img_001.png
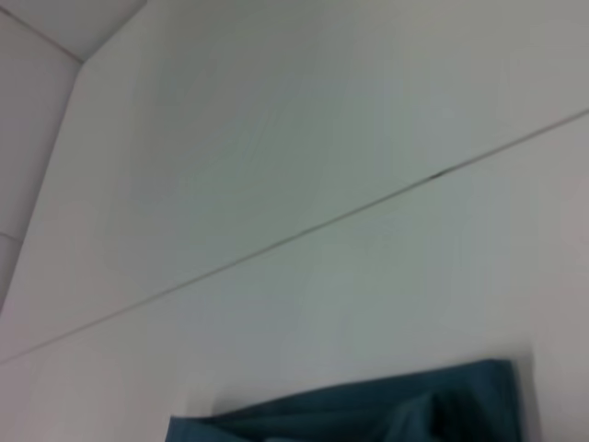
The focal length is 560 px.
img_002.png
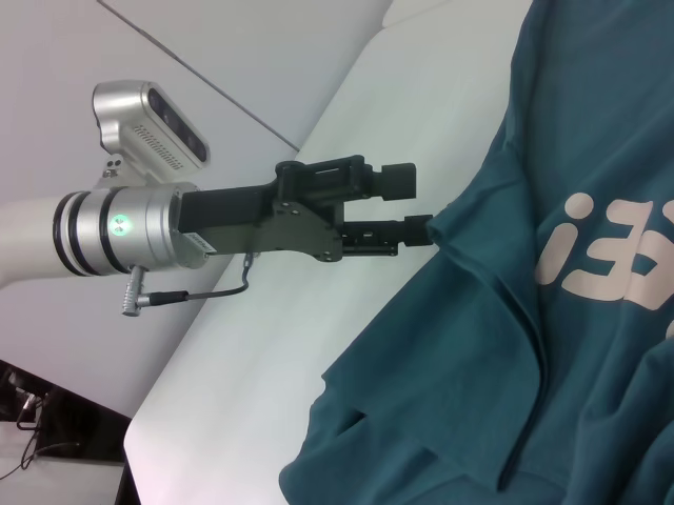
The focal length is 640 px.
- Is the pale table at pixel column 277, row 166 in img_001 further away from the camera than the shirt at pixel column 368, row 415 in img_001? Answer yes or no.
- Yes.
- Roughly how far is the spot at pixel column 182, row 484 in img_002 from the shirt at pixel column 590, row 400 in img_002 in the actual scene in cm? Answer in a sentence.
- Measured point to point, the spot at pixel column 182, row 484 in img_002 and the shirt at pixel column 590, row 400 in img_002 are 43 cm apart.
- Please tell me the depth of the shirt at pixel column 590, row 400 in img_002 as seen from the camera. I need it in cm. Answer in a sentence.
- From the lens, the shirt at pixel column 590, row 400 in img_002 is about 27 cm away.
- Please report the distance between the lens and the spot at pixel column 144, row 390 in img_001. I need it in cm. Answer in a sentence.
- The distance between the camera and the spot at pixel column 144, row 390 in img_001 comes out to 48 cm.
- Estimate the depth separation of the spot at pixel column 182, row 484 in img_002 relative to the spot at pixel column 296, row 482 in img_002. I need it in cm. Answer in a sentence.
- Taking the spot at pixel column 296, row 482 in img_002 as the reference, the spot at pixel column 182, row 484 in img_002 is farther away by 21 cm.
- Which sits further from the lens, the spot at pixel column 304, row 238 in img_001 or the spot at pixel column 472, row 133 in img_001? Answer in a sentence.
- Of the pair the spot at pixel column 472, row 133 in img_001 and the spot at pixel column 304, row 238 in img_001, the one farther out is the spot at pixel column 304, row 238 in img_001.
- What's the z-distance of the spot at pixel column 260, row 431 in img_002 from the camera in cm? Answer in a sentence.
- The spot at pixel column 260, row 431 in img_002 is at a depth of 52 cm.
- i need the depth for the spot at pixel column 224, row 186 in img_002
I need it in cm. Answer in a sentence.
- The depth of the spot at pixel column 224, row 186 in img_002 is 83 cm.
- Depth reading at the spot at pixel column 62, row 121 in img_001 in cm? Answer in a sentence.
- The spot at pixel column 62, row 121 in img_001 lies at roughly 105 cm from the camera.
